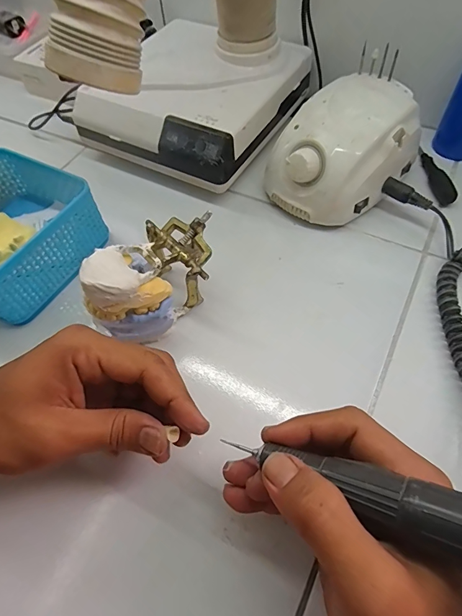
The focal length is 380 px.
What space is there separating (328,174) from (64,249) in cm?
24.2

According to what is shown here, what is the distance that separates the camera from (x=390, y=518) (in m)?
0.16

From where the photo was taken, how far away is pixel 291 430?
0.677 ft

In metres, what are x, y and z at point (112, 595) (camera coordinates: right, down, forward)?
(-0.071, 0.172, 0.227)

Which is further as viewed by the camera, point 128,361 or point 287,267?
point 287,267

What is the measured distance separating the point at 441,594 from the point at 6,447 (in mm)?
215

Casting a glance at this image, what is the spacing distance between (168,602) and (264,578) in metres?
0.06

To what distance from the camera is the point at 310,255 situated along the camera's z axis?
1.177 ft

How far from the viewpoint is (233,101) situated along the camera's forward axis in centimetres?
38.3

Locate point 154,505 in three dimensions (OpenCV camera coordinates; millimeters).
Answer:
(-50, 130, 252)

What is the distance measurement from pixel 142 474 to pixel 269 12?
1.398 feet

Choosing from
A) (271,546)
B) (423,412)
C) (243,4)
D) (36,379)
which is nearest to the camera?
(36,379)

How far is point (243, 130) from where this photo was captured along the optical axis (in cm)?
36.7

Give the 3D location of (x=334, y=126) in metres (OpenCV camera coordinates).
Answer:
(0.091, -0.160, 0.336)

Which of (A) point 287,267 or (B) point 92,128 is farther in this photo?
(B) point 92,128

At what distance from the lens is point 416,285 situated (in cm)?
33.1

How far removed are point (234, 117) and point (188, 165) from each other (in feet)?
0.21

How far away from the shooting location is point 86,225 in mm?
345

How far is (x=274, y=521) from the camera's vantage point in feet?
0.79

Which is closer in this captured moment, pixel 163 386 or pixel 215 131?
pixel 163 386

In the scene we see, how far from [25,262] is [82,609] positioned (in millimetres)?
241

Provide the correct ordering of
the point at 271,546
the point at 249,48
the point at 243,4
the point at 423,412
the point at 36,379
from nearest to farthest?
1. the point at 36,379
2. the point at 271,546
3. the point at 423,412
4. the point at 243,4
5. the point at 249,48

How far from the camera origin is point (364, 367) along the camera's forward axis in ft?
0.97
